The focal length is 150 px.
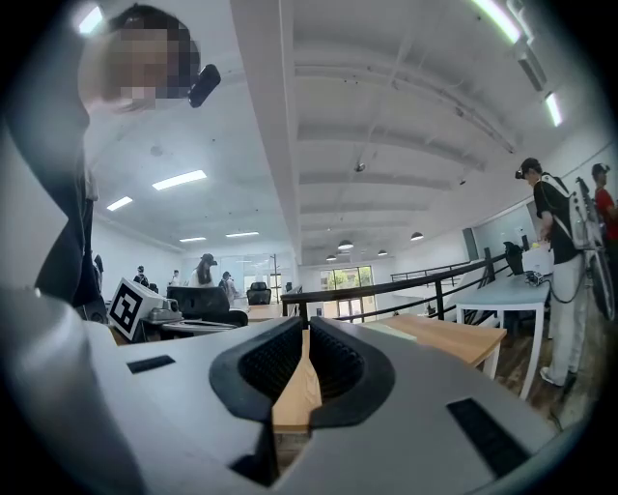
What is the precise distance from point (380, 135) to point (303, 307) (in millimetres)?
3415

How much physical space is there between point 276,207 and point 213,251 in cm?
356.8

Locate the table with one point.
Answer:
(454, 339)

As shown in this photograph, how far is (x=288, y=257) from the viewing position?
22.129ft

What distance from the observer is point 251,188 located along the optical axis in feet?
12.814

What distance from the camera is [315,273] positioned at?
27.872 feet

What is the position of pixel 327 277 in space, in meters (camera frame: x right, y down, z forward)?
(1.119, 1.806, 8.070)

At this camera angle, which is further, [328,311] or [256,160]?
[328,311]

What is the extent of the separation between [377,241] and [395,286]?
7.487m

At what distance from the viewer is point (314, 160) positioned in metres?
3.256

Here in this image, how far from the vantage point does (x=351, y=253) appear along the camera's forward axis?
805.5 centimetres

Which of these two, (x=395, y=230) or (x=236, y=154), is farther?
(x=395, y=230)

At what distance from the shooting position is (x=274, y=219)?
585.0cm

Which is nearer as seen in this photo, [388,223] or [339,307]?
[388,223]

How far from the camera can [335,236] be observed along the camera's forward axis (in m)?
7.575

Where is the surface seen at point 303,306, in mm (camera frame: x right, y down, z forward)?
(-36, 512, 1172)

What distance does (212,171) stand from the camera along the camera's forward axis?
9.862ft

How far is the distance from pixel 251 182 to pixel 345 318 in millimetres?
3912
